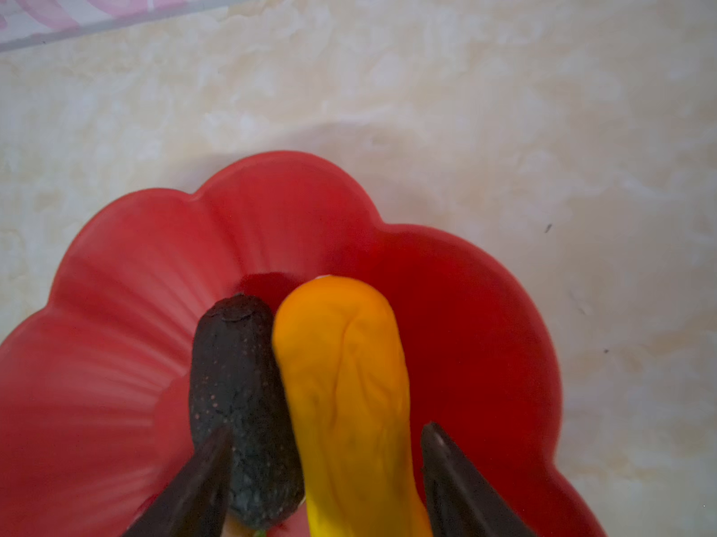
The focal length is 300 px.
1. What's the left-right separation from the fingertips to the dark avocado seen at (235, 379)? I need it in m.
Left by 0.033 m.
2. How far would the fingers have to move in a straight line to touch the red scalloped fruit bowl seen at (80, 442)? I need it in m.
0.141 m.
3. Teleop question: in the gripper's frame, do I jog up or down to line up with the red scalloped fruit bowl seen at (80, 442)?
Down.
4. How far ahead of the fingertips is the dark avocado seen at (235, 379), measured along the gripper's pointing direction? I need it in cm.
2.6 cm.
